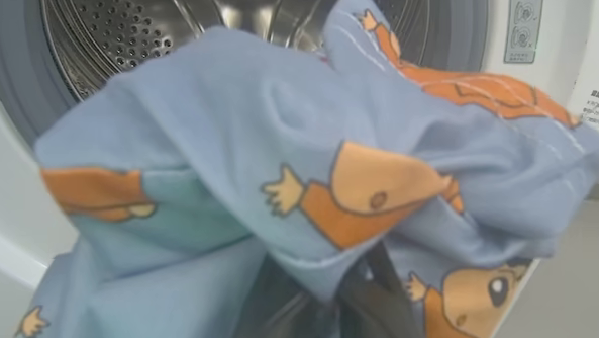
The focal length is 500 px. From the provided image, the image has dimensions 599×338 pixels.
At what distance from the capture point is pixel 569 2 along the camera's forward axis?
0.321m

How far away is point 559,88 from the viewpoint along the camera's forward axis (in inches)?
14.02

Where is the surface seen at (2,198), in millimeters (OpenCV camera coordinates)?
(-204, 20, 359)

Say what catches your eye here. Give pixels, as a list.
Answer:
- garment [300,179]

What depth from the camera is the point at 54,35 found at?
31.4 cm

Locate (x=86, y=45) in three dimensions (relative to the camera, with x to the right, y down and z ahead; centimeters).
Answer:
(-14.1, -8.2, 33.4)

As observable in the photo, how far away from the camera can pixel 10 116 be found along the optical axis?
32.6 centimetres

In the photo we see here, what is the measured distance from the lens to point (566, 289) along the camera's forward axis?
974mm

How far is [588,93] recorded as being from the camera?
35.2 centimetres

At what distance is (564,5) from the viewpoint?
0.324 metres

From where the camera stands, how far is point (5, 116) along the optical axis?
32.7cm
